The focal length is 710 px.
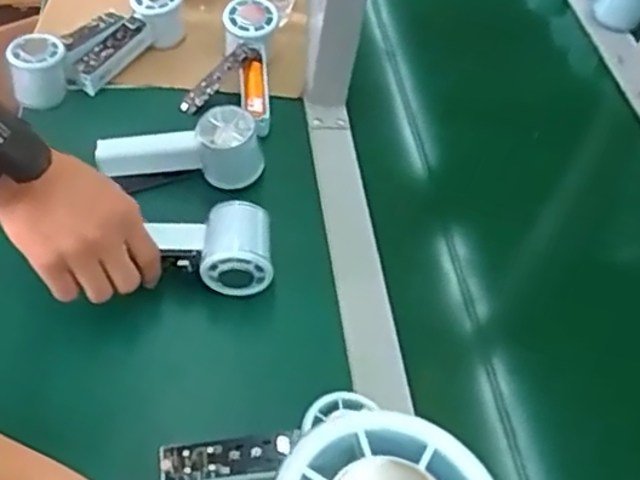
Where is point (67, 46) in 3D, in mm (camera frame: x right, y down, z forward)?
(-258, -197, 681)

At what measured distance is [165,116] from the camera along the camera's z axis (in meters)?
0.717

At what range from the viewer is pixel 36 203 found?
0.486 meters

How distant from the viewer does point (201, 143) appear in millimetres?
621

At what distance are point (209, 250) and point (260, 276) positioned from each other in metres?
0.046

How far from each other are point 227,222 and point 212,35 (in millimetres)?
307

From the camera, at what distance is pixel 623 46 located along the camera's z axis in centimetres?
85.8

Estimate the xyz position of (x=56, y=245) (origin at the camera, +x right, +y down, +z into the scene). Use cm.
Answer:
(-19.3, 0.5, 50.1)

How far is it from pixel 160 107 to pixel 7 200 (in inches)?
10.43

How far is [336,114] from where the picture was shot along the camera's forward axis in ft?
2.359

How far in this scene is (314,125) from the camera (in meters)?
0.717

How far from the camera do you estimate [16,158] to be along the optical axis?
1.433 feet

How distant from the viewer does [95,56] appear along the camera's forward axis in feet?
2.256

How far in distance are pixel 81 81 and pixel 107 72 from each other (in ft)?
0.099

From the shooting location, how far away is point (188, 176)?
648 millimetres

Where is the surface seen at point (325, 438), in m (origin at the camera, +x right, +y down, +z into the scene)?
(0.000, 0.051, 0.199)

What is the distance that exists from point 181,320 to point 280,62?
33.9cm
